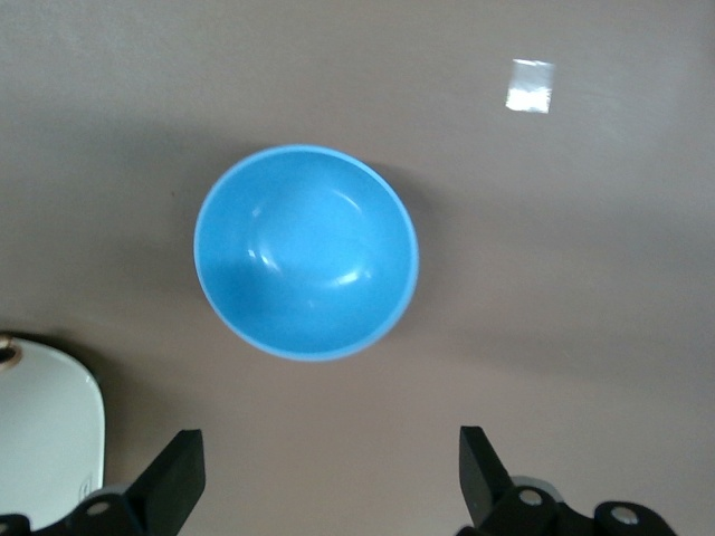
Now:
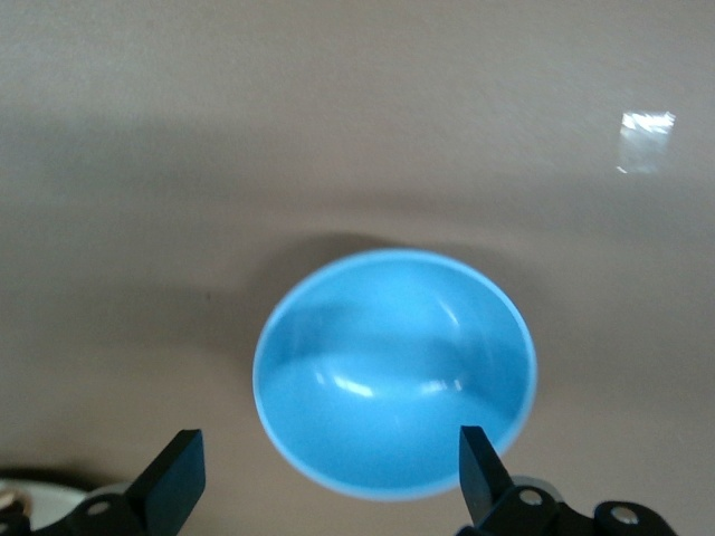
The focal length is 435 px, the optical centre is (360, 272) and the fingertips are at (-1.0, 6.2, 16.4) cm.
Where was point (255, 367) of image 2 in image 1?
[195, 244]
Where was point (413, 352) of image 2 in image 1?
[323, 242]
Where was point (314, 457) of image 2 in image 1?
[249, 326]
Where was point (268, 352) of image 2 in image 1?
[206, 229]
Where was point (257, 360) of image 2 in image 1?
[197, 236]
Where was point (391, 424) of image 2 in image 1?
[304, 303]
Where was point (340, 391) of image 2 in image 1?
[266, 267]
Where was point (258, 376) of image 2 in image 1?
[199, 254]
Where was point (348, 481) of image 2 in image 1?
[274, 346]
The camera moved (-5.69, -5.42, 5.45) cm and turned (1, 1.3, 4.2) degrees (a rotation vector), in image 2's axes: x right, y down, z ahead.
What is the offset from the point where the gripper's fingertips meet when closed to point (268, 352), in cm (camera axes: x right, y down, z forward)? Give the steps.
Match in image 1: (206, 229)
Lens distortion: small
With the camera's turn undone = (206, 229) rotated by (-1, -1.3, -4.2) degrees = (193, 248)
Shift in y = 248 - 352 = -104 px
Pixels from centre = 248 - 272 = -24 px
Depth = (focal length * move down - pixels from centre * move ahead) / shift = (435 * (-5.42) - (-24) * 5.45) / (-104) = (-2357.7 - (-130.8)) / (-104) = -2226.9 / (-104) = 21.4 cm
Right of the camera = (x - centre x) * depth / focal length = (268 - 360) * 21.4 / 435 = -4.5 cm
Down from the camera = (y - centre y) * depth / focal length = (352 - 272) * 21.4 / 435 = 3.9 cm
Offset = (right, down, depth) - fingertips = (-4.5, 3.9, 21.4) - (-1.0, 6.2, 16.4) = (-3.5, -2.3, 5.0) cm
Would the fingertips close on that exact spot? no
